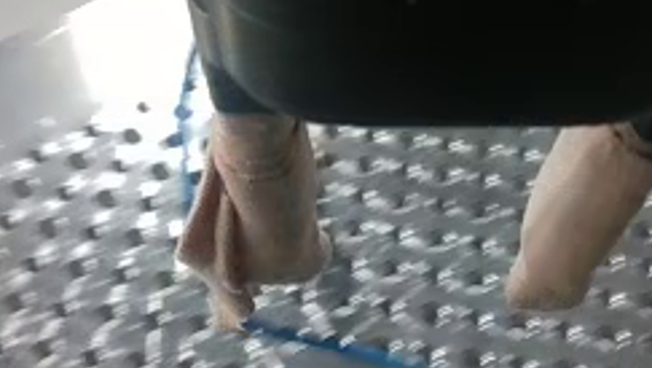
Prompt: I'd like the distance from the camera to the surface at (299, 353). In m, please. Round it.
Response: 0.25

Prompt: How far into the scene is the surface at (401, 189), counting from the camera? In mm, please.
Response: 285

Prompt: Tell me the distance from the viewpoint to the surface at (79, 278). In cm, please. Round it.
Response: 26

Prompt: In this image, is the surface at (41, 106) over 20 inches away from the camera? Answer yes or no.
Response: no

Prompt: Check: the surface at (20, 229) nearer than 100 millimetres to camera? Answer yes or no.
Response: no

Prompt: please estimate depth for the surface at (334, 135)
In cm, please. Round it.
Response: 30

